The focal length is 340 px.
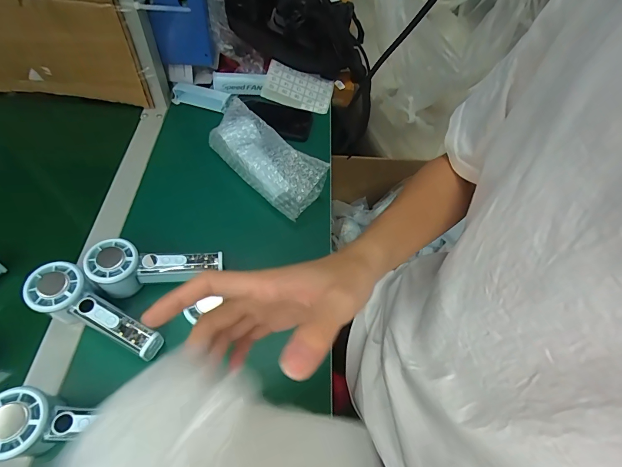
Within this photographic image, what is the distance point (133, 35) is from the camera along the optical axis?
1.637 ft

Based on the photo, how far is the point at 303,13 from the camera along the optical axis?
0.587m

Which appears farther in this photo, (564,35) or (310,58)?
(310,58)

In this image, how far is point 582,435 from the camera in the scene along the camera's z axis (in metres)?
0.191

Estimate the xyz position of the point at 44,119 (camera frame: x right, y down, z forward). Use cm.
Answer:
(-47.4, -20.3, 58.8)

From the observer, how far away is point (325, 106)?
657 millimetres

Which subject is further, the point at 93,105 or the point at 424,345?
the point at 93,105

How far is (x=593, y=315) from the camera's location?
0.198 metres

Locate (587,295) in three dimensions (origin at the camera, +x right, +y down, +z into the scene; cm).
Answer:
(15.6, 3.5, 20.0)

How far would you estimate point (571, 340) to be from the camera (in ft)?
0.690

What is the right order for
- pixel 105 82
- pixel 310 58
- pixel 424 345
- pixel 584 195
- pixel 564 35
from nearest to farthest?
pixel 584 195
pixel 564 35
pixel 424 345
pixel 105 82
pixel 310 58

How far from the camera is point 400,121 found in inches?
46.15

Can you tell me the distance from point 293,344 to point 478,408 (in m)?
0.177

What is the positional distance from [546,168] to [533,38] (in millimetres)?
113

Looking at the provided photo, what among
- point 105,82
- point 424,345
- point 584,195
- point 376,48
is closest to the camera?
point 584,195

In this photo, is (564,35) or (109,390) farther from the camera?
(109,390)

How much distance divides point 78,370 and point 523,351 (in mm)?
438

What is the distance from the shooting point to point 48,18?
46.9 centimetres

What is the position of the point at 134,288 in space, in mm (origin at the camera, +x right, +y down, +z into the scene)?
(-221, 69, 416)

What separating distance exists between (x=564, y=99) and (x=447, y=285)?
17.2 cm

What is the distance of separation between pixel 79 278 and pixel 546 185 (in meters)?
0.444

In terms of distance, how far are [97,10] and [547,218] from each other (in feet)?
1.902

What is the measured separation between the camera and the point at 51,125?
0.598 meters
